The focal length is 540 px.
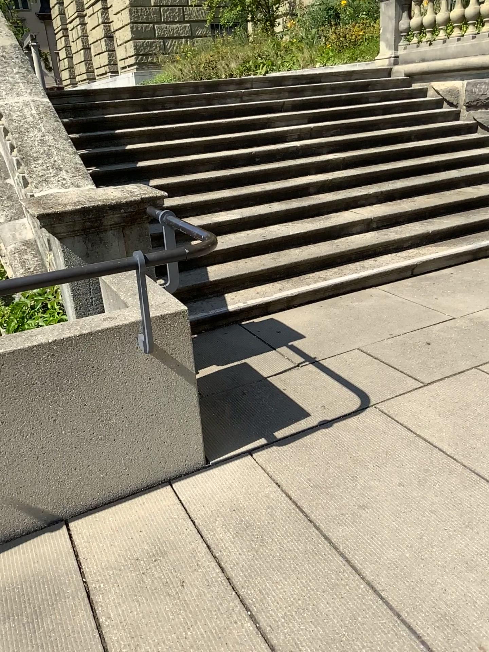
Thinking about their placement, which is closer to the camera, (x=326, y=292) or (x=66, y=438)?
(x=66, y=438)

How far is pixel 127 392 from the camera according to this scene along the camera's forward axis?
7.17ft

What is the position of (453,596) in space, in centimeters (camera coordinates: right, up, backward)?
(68, -89, -174)

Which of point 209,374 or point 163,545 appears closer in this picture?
point 163,545

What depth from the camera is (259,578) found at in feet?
6.13

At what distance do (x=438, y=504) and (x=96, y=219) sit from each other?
6.71ft

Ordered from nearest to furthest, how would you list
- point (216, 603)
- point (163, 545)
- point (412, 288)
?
1. point (216, 603)
2. point (163, 545)
3. point (412, 288)

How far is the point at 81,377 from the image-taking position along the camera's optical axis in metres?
2.08

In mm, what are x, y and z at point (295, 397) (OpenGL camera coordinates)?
(289, -436, -3008)

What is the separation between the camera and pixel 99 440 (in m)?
2.19

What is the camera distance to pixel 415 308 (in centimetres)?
409

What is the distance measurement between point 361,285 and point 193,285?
145cm

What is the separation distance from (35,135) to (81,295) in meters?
1.24

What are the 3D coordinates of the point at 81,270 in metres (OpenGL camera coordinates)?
(-0.54, 0.16, -1.81)

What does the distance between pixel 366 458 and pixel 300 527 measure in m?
0.53

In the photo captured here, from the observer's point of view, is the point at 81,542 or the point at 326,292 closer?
the point at 81,542

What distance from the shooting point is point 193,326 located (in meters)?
3.97

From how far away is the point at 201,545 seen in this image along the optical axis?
203 centimetres

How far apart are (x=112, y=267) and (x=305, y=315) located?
2.39 m

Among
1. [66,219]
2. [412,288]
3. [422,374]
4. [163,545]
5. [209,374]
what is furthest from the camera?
[412,288]

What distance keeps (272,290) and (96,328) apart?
2.60 meters

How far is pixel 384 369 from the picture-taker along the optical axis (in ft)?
10.6

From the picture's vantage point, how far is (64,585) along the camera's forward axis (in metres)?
1.89
